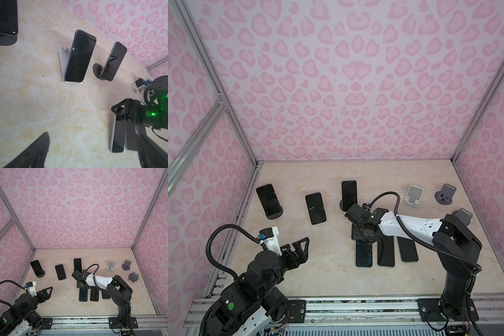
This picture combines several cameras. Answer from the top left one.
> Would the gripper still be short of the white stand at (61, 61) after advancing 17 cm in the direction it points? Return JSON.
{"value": true}
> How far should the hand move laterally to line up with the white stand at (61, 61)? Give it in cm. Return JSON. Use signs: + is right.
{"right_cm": -10.7}
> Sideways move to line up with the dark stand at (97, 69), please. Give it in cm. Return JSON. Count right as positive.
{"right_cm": 2.6}
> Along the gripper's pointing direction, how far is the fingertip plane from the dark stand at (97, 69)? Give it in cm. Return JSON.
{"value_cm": 36.4}
